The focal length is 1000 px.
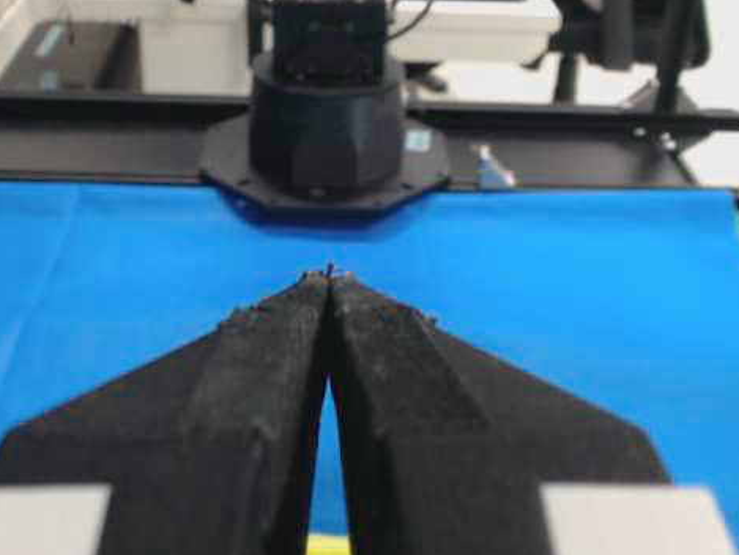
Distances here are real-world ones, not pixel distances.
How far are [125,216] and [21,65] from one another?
2.280 ft

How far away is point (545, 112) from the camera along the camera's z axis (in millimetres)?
976

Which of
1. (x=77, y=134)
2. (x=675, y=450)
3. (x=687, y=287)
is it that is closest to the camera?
(x=675, y=450)

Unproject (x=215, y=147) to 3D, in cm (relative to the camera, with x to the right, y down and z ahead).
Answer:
(-13.7, -11.6, 88.6)

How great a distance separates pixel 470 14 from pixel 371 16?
0.694 meters

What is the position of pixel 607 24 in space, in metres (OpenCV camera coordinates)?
(0.412, -0.439, 1.762)

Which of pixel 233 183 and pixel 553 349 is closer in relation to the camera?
pixel 553 349

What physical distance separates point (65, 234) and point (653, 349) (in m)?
0.442

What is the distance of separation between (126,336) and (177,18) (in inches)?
38.89

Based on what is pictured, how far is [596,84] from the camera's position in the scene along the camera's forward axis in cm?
188.3

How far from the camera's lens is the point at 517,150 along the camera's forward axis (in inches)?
36.78

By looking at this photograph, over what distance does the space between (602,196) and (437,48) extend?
655 millimetres

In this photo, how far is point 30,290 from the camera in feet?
2.299

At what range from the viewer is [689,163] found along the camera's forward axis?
94.4 cm

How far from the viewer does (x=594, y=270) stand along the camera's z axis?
75.2cm

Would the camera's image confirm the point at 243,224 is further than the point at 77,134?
No

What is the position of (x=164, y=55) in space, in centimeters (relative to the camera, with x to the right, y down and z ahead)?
(-32.2, -34.9, 155.8)

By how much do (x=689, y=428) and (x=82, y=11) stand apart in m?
1.224

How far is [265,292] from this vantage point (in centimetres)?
70.9

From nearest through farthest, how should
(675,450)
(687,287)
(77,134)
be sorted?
(675,450), (687,287), (77,134)

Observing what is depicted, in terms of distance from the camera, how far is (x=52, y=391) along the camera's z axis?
60.4cm

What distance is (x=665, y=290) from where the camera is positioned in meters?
0.730

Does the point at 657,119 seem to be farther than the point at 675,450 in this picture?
Yes
